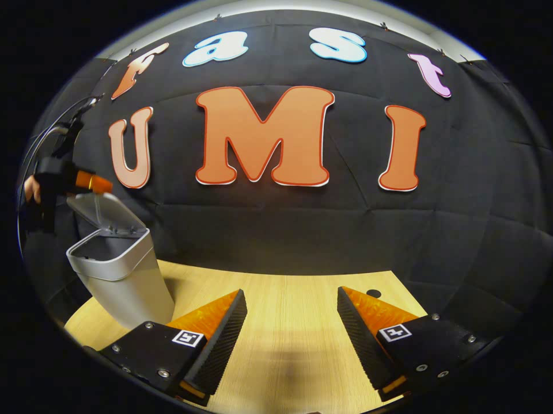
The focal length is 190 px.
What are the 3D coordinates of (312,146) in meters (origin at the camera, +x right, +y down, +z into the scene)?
(0.101, -0.198, 0.491)

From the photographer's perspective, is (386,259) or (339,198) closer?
(339,198)

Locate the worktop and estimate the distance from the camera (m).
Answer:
[290, 345], 0.360 m

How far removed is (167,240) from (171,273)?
0.19 m

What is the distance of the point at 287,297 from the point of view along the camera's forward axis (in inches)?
22.95

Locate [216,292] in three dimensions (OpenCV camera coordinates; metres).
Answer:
(-0.229, 0.362, 0.595)

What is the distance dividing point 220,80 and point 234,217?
51.3cm

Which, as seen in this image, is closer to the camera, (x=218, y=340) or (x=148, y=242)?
(x=218, y=340)

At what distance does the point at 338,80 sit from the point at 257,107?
10.55 inches

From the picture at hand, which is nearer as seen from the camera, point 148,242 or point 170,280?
point 148,242

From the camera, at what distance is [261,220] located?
0.60 metres

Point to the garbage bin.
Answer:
(122, 276)

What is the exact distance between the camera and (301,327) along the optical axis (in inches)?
17.00

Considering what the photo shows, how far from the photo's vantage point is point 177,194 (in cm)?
55.9

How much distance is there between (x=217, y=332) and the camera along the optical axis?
78mm

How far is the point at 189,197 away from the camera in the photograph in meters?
0.56

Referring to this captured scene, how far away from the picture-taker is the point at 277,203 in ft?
1.87

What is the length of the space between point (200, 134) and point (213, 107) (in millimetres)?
101

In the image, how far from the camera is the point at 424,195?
0.51 m
